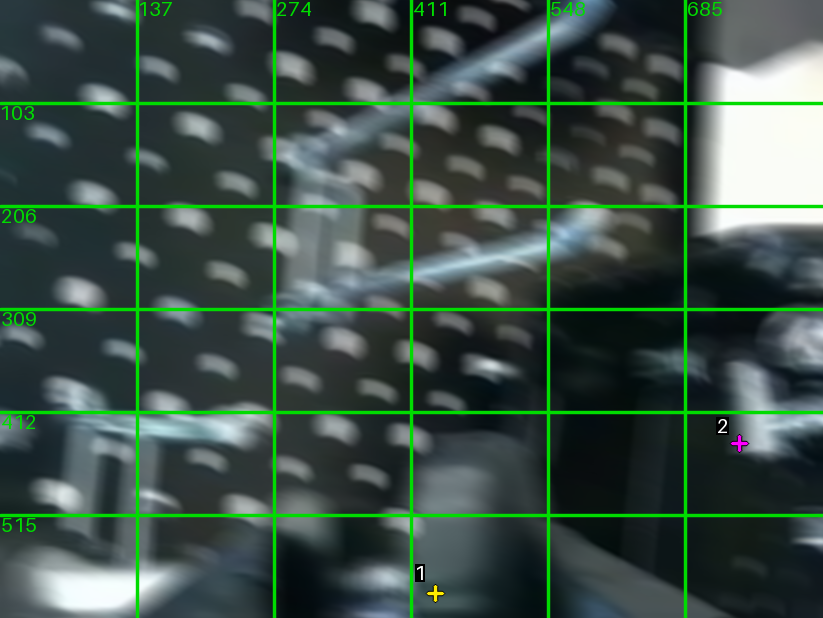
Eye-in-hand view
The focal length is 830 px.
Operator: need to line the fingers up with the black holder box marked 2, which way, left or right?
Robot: right
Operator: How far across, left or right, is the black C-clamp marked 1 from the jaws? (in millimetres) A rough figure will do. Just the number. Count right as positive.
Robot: 1
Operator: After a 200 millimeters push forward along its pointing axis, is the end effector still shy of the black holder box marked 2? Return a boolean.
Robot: False
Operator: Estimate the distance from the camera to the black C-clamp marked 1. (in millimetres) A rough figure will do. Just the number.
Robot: 91
